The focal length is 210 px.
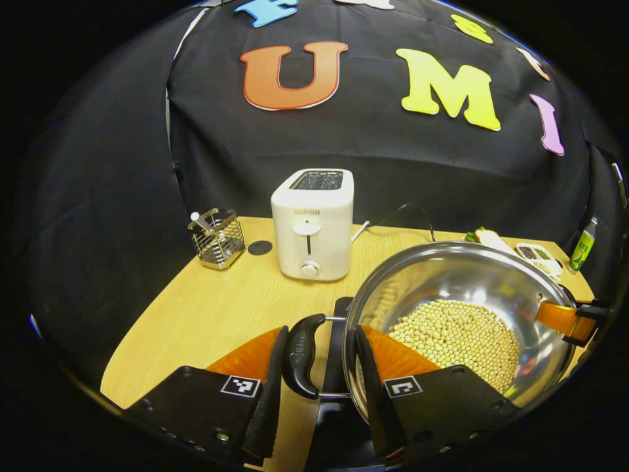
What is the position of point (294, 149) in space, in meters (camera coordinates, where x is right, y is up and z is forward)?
(-0.057, 0.268, 0.525)

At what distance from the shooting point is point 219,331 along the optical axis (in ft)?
0.77

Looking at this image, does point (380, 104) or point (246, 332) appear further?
point (380, 104)

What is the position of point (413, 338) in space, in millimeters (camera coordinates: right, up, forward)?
(92, -111, 160)

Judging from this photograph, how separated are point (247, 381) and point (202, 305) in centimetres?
26.2

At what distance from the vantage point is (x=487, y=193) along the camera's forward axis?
1.589ft

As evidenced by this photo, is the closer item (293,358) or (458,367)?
(458,367)

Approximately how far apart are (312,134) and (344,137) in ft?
0.28

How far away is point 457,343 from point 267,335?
0.18 meters

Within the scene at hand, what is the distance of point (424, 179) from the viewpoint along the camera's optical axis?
52.4 centimetres

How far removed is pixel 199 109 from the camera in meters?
0.44

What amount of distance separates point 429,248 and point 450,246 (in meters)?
0.03

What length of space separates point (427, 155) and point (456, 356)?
565 mm

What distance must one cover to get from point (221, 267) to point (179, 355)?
192mm

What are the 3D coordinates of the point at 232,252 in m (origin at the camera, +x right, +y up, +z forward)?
(-0.152, -0.033, 0.365)

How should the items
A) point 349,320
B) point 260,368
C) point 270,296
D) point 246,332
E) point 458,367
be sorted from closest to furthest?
1. point 458,367
2. point 260,368
3. point 349,320
4. point 246,332
5. point 270,296

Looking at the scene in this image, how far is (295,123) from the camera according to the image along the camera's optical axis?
1.592 ft

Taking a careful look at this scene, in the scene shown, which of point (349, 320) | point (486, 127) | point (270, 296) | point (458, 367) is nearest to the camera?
point (458, 367)

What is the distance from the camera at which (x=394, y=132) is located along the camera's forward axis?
0.48 meters

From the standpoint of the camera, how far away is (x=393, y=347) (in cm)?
9.8

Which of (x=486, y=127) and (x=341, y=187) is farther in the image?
(x=486, y=127)

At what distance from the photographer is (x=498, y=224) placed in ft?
1.67

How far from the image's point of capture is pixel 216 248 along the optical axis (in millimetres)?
329
